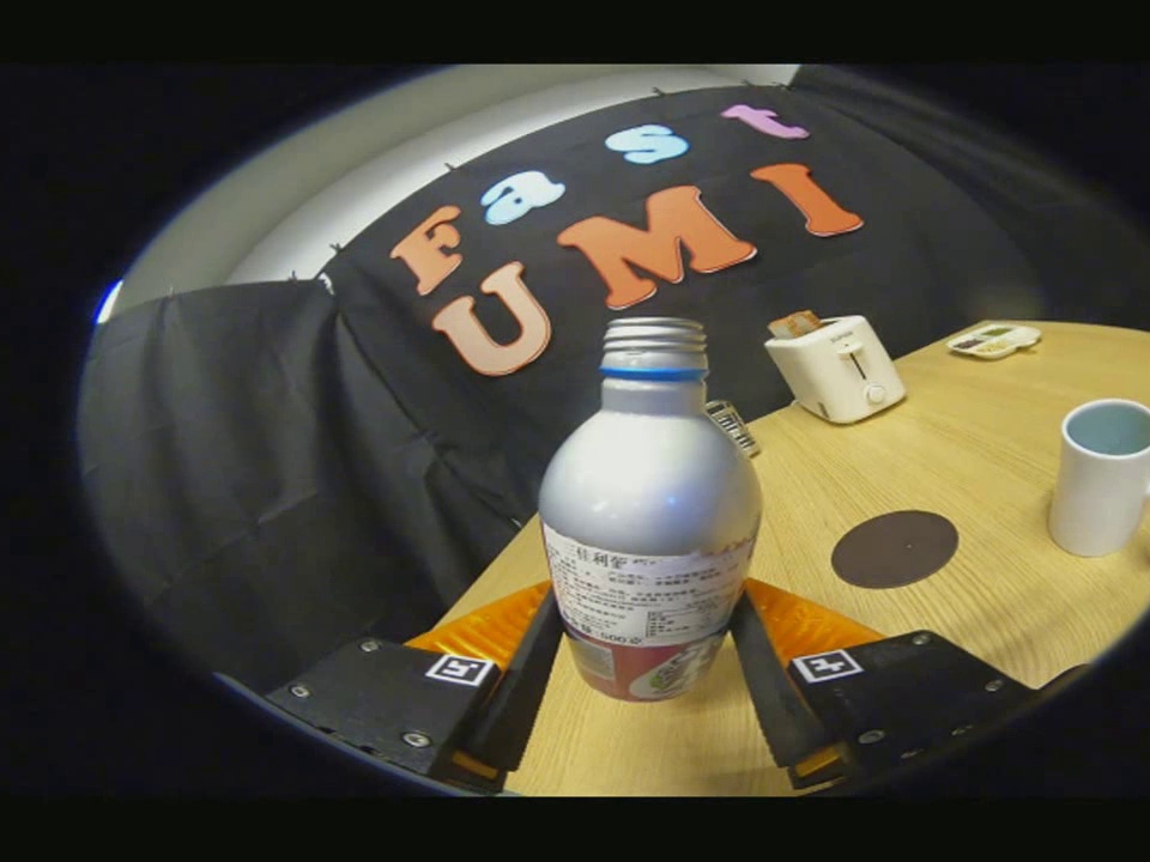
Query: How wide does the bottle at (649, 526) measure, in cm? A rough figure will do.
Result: 6 cm
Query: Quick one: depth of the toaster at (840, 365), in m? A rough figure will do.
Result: 0.47 m
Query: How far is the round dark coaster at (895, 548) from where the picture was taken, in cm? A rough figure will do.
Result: 25 cm
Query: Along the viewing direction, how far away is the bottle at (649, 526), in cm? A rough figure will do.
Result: 9 cm
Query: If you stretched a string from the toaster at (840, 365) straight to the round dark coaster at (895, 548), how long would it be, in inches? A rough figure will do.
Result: 12 in
